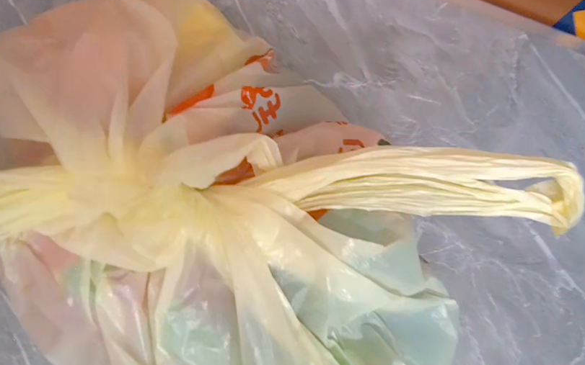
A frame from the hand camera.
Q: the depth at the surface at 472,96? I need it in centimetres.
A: 39.4 centimeters.
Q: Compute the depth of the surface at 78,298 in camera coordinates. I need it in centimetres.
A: 20.0 centimeters.
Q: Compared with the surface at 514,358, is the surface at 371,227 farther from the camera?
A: No.
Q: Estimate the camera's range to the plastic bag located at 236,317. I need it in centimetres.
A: 20.8 centimeters.
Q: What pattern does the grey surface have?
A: The grey surface has a marble-like pattern with pale, irregular veins.
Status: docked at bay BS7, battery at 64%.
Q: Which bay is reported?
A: The reported bay is BS7.
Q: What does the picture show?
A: A pale yellow, translucent plastic bag with orange-red printing lies tied up on a grey marbled surface.
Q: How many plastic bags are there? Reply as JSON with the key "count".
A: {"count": 1}
